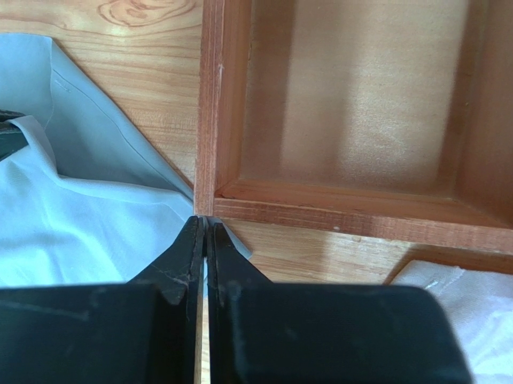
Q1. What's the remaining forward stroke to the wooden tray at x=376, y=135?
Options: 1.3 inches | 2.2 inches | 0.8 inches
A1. 0.8 inches

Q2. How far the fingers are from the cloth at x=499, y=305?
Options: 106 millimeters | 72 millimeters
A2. 106 millimeters

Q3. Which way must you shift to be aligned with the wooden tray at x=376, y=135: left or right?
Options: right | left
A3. right

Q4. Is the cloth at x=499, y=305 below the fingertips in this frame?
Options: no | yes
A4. yes

